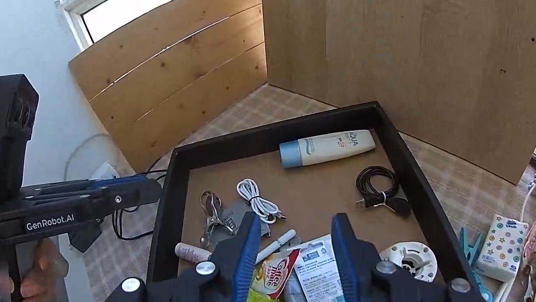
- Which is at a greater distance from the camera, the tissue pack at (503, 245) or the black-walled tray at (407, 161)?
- the black-walled tray
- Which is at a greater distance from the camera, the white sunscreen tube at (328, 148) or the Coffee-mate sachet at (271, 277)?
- the white sunscreen tube
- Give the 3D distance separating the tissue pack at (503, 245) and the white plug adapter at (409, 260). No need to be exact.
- 12 cm
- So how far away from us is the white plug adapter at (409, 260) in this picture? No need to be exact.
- 22 cm
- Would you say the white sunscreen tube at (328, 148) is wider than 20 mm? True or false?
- true
